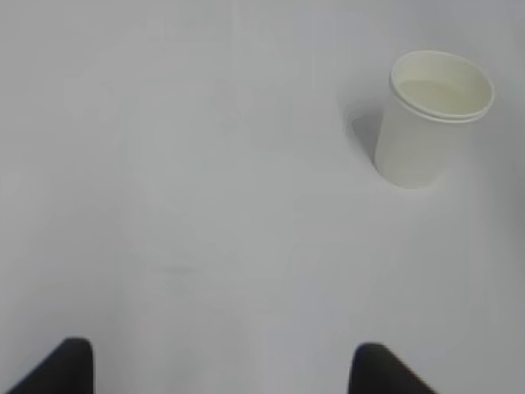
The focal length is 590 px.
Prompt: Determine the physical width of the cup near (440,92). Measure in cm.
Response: About 6 centimeters.

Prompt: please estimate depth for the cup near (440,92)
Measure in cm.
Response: About 43 centimeters.

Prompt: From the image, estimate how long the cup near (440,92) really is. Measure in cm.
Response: About 10 centimeters.

